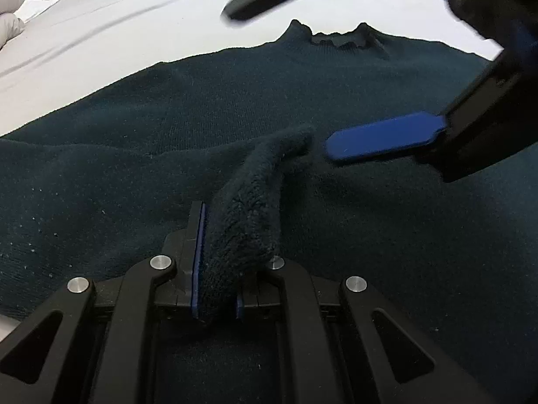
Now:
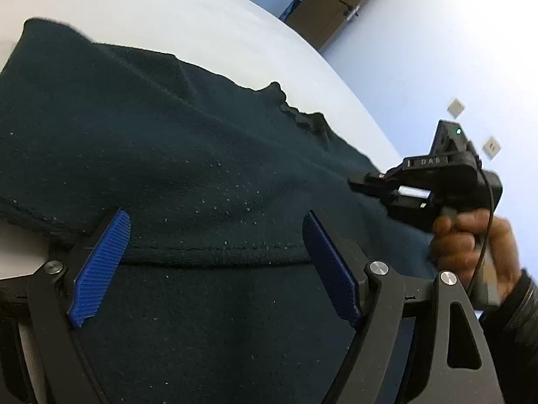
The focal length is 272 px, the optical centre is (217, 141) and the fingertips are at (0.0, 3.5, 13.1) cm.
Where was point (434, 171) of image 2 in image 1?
[476, 11]
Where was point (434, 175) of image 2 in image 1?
[482, 15]
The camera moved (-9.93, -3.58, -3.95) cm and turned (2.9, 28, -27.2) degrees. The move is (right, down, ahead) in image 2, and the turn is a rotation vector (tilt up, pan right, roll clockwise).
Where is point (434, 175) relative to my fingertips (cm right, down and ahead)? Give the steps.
Same point in image 1: (482, 15)
Lens distortion: too large to triangulate
Estimated depth ~ 21.1 cm
Right of the camera ~ 22.3 cm
Down from the camera ~ 3.5 cm
From the fingertips = (right, down, depth) - fingertips = (22.3, 3.5, 21.1) - (0.0, 3.5, 13.1) = (22.3, 0.0, 8.0) cm
Is that point where the fingertips would close? no
